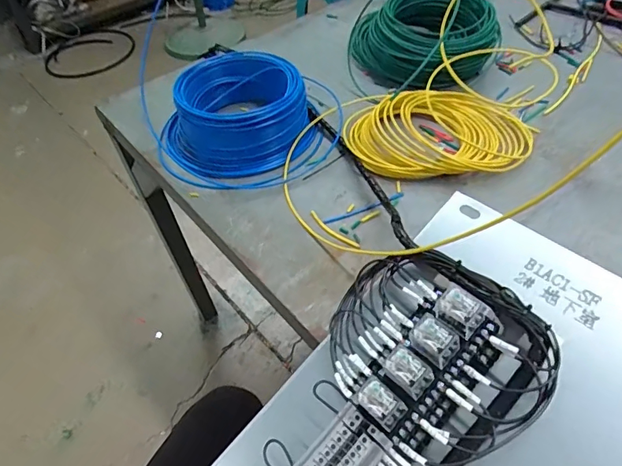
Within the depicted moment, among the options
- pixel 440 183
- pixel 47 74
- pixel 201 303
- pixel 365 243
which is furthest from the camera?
pixel 47 74

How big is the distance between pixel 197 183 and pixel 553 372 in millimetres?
442

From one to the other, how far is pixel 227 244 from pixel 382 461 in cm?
27.9

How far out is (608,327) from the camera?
0.351m

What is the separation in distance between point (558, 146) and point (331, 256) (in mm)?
332

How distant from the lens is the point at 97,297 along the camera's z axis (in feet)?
5.077

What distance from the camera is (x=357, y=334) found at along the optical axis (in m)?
0.383

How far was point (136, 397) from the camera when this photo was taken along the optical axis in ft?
3.391

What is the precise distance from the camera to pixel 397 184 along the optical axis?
1.817ft

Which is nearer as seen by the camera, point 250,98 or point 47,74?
point 250,98

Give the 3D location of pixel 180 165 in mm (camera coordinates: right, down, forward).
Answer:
(-173, -89, 589)

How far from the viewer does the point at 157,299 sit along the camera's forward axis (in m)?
1.132

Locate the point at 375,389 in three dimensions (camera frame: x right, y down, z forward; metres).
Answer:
(0.044, 0.109, 0.314)

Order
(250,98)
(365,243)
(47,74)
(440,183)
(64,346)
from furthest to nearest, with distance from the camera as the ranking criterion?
1. (47,74)
2. (64,346)
3. (250,98)
4. (440,183)
5. (365,243)

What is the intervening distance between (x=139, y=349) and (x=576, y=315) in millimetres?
1031

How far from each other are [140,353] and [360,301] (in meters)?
0.907

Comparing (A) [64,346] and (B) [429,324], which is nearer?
(B) [429,324]

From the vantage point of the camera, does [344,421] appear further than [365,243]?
No

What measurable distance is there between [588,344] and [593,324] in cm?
1.6

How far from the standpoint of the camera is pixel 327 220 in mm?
520

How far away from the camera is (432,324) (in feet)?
1.065

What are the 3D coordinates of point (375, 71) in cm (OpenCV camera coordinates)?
(10.0, -25.3, 70.7)

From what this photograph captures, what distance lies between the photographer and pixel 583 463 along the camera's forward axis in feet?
1.057
